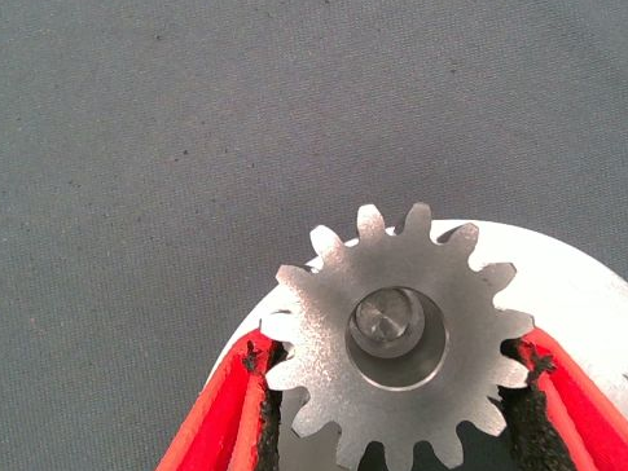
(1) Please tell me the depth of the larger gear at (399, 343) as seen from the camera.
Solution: The camera is 0.081 metres from the larger gear at (399, 343).
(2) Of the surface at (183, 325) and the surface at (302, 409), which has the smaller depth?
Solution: The surface at (302, 409) is the nearer one.
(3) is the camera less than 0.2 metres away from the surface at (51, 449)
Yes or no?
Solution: yes
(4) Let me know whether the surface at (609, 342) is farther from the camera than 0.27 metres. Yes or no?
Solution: no
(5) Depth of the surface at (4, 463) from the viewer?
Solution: It's 0.141 metres away.
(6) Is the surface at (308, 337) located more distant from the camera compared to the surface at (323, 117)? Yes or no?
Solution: no
